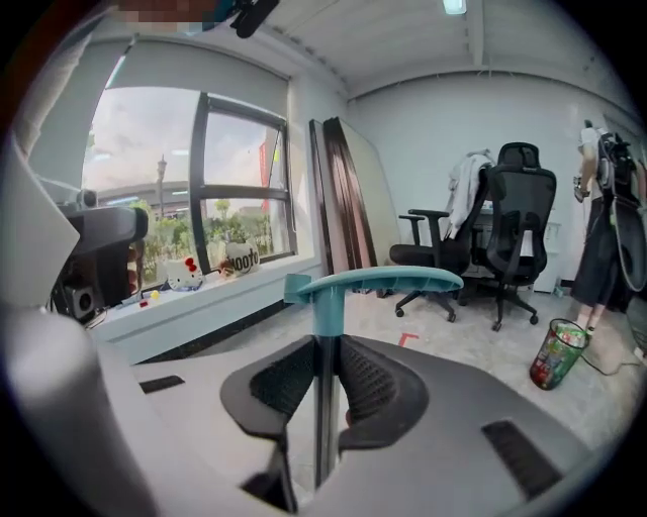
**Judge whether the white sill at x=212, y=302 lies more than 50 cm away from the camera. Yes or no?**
Yes

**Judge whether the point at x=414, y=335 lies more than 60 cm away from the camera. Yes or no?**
Yes

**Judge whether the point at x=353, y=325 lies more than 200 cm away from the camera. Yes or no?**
No

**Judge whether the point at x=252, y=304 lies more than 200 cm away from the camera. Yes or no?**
No

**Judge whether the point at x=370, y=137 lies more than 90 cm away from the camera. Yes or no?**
Yes

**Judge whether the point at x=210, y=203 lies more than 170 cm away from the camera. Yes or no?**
No

